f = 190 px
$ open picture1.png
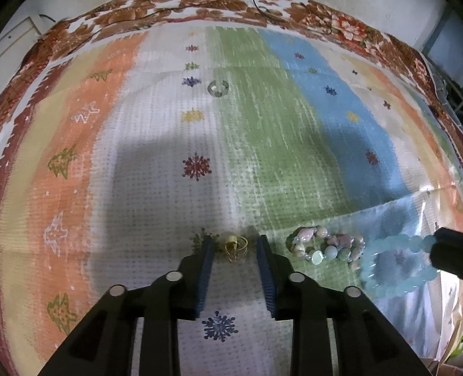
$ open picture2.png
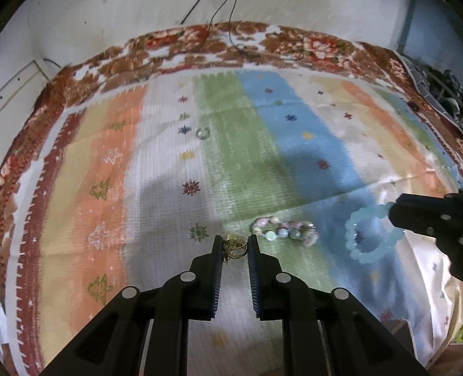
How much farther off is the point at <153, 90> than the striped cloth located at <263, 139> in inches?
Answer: Just about 3.9 inches.
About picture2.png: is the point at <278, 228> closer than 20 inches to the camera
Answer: yes
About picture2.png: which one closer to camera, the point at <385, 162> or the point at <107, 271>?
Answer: Looks like the point at <107, 271>.
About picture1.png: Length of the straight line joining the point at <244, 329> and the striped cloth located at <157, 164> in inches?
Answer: I'd say 5.4 inches.
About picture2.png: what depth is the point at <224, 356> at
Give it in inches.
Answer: The point at <224, 356> sits about 5.1 inches away.
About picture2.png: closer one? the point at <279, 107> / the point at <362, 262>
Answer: The point at <362, 262> is in front.
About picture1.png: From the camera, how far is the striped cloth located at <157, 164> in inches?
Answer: 5.6 inches, roughly.
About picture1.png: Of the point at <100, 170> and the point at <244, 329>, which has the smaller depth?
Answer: The point at <244, 329>, by the look of it.
